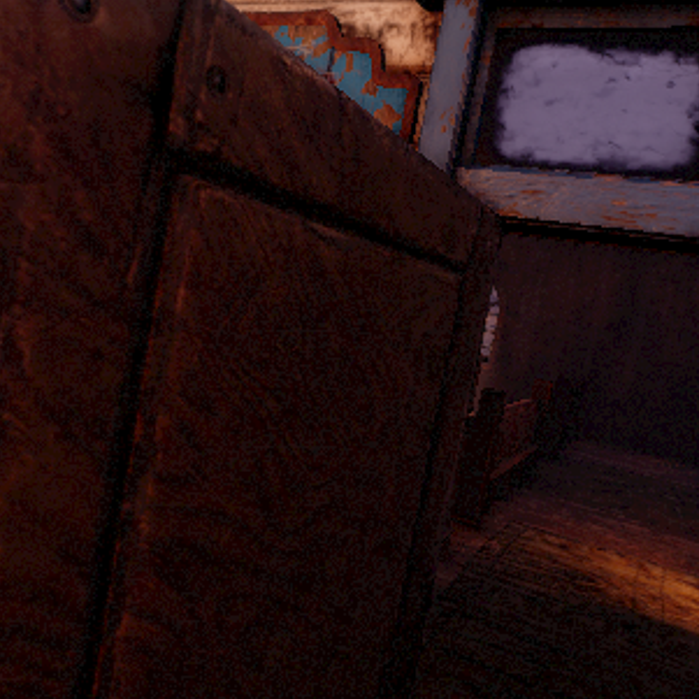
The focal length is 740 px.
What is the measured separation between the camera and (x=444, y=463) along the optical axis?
1.87m

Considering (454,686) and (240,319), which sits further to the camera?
(454,686)

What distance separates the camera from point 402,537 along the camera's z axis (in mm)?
1660

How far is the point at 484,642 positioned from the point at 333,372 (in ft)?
12.9

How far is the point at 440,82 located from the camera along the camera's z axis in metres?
1.89

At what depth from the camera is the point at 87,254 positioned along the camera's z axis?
2.00ft

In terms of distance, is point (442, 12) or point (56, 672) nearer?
point (56, 672)

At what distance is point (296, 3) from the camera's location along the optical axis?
7.18ft

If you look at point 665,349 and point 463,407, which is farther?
point 665,349

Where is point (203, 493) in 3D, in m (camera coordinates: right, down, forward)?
(-0.17, 0.17, 0.85)

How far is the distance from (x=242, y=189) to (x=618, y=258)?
1526 centimetres

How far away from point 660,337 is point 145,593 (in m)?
15.3

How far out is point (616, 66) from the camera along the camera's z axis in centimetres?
528

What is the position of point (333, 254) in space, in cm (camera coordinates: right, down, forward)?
(-3, -13, 105)

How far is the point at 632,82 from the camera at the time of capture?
5551 millimetres

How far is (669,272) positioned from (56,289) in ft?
50.9

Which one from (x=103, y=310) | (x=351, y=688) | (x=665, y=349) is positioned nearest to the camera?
(x=103, y=310)

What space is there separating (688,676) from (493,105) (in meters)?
4.06

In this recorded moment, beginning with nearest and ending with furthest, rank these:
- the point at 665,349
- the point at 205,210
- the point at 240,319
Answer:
the point at 205,210 → the point at 240,319 → the point at 665,349

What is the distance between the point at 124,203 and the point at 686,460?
15.5 m

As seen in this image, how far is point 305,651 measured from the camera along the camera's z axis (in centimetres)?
125

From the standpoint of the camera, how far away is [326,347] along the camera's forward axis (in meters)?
1.09

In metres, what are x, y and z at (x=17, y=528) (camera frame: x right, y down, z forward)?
(-0.28, 0.15, 0.60)
